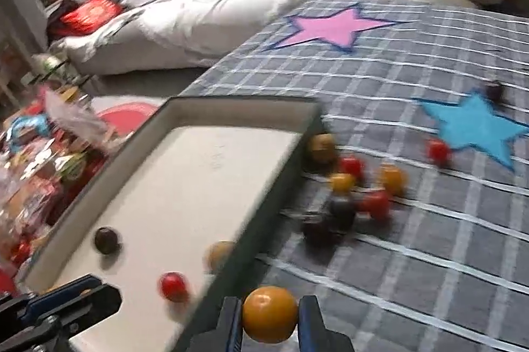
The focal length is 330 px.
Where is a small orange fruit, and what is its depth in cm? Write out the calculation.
Location: (269, 313)
Opposite edges: (268, 343), (271, 286)
Span in pixels = sqrt((271 - 268)**2 + (343 - 286)**2) = 57 px
True span ~ 2.1 cm
Depth = focal length * true span / span in pixels = 330 * 2.1 / 57 = 12.2 cm
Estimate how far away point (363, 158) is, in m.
0.277
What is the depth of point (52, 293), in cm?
16.9
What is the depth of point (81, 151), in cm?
75.7
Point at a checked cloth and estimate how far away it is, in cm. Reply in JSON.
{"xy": [464, 288], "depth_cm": 18.5}
